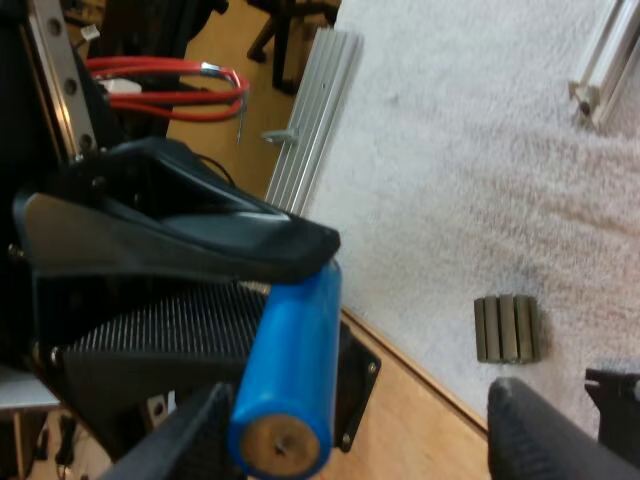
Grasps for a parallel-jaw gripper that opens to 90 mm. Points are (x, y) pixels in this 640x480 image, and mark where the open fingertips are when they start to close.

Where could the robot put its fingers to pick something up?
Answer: [[503, 289], [544, 375]]

